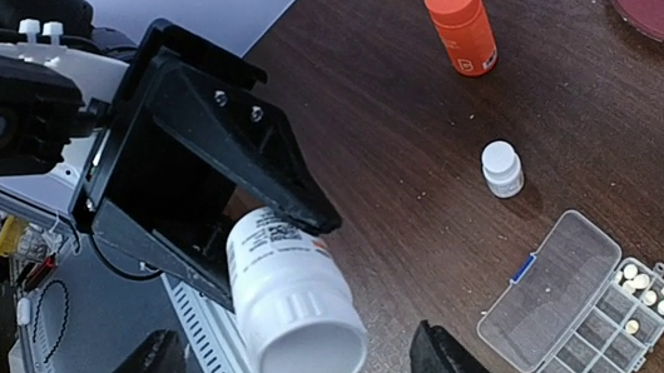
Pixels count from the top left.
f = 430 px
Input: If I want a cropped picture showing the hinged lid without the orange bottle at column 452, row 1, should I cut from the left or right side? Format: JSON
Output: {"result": "left"}
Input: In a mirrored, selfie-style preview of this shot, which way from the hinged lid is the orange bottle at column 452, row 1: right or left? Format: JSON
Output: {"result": "right"}
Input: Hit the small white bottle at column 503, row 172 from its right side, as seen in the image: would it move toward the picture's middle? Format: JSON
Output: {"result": "yes"}
